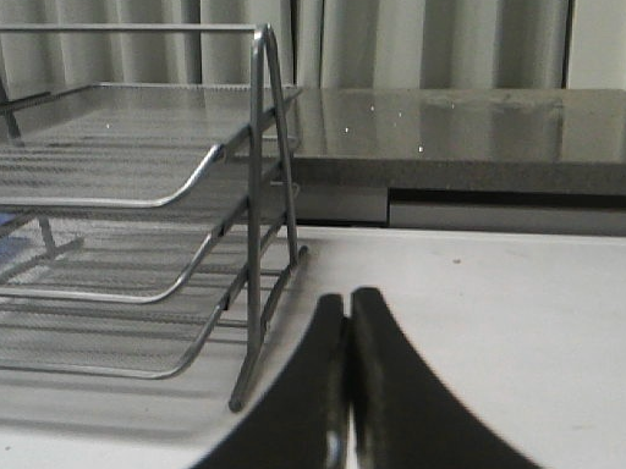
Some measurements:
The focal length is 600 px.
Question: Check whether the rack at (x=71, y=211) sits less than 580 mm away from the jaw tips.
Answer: Yes

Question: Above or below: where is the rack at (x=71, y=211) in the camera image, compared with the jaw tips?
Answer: Above

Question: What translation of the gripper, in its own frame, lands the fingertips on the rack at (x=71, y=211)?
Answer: Left 186 mm, then down 95 mm, then forward 270 mm

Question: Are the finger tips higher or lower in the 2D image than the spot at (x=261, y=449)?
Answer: Higher

